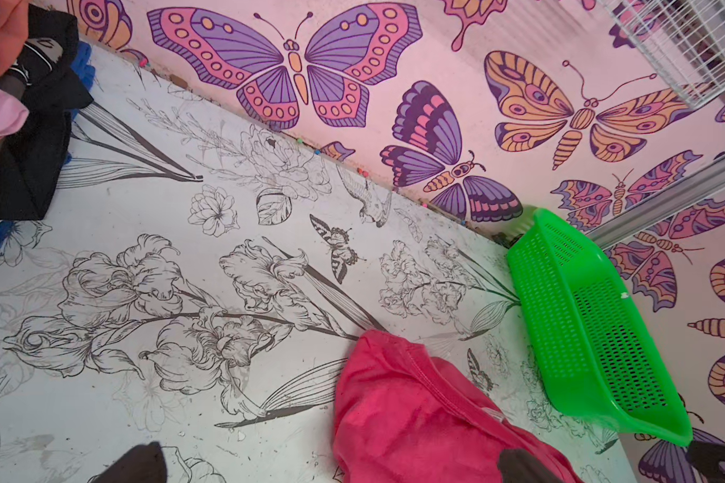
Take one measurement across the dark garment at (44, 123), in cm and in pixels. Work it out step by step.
Physical size ≈ 17.9 cm
Endpoints: (30, 219), (61, 12)
Apparent size = √((61 - 30)² + (219 - 12)²) = 209 px
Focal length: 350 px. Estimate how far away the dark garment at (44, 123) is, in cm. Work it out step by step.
Distance from the camera = focal length · physical size / apparent size = 350 · 17.9 / 209 = 30.0 cm
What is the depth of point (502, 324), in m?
0.59
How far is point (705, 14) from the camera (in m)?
0.42
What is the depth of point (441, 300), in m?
0.53
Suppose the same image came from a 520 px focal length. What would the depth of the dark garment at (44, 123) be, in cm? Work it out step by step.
Distance from the camera = focal length · physical size / apparent size = 520 · 17.9 / 209 = 44.5 cm
